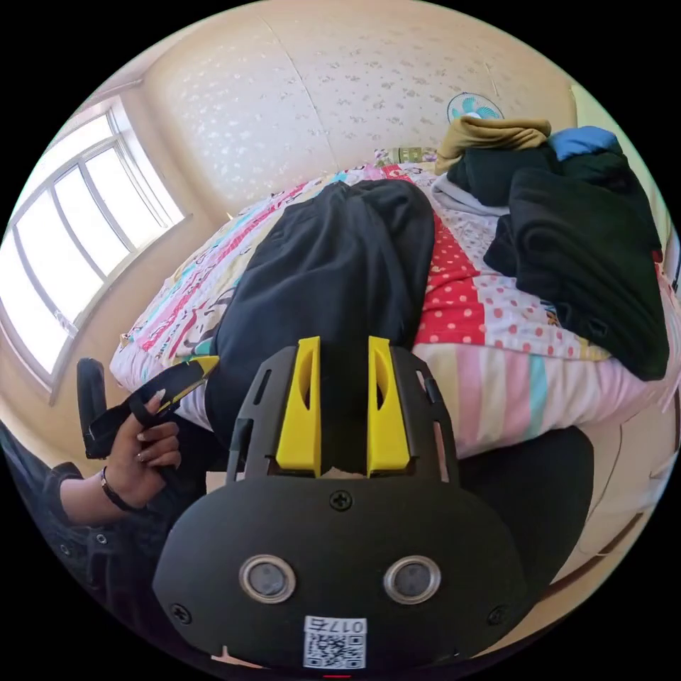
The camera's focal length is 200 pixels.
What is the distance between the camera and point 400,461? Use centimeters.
~5.9 centimeters.

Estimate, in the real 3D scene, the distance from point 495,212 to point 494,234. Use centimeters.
~8.0 centimeters.

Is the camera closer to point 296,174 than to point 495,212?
Nope.

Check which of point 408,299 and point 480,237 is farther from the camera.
Point 480,237.

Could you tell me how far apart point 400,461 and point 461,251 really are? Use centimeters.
~29.1 centimeters.

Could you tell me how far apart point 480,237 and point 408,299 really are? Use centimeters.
~22.1 centimeters.

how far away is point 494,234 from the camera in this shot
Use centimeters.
~24.7 centimeters.

